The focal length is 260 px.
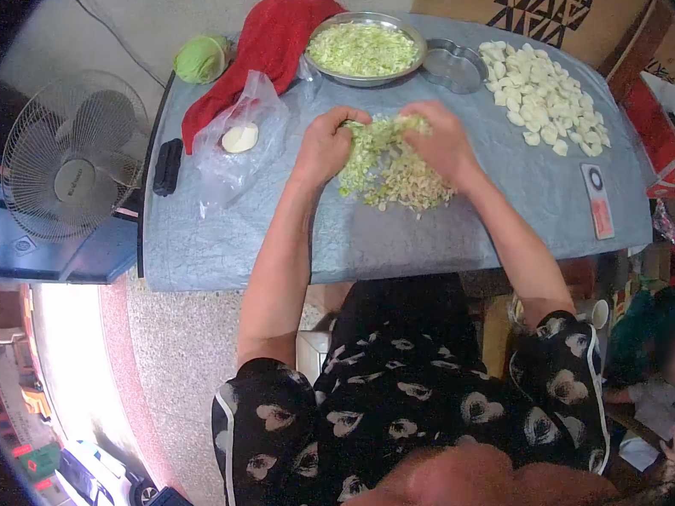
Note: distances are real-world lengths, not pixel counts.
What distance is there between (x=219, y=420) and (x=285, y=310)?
0.553 ft

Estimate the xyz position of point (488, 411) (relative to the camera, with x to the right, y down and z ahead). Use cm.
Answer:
(16.2, 17.6, 21.3)

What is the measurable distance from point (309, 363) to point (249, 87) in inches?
24.61

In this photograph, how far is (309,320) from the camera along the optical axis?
3.526 feet

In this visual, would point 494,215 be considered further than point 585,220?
No

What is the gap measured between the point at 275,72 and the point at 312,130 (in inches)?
7.01

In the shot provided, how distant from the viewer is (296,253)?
32.4 centimetres

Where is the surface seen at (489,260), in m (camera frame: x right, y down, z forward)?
(0.231, 0.012, 0.354)

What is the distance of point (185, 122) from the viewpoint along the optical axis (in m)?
0.365

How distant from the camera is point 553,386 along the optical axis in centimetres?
18.7

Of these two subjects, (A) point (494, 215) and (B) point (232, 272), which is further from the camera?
(B) point (232, 272)

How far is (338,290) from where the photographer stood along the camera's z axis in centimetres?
111.0

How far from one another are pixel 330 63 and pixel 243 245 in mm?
318

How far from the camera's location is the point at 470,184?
0.948 feet

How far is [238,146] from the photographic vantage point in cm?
38.9

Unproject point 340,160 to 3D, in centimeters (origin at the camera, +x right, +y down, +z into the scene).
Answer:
(0.2, -11.7, 31.7)

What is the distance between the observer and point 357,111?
0.337m

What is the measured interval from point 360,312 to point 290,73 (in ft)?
1.535

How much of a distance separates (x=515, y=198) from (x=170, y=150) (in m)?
0.624

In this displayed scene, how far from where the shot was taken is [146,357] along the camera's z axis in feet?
3.691
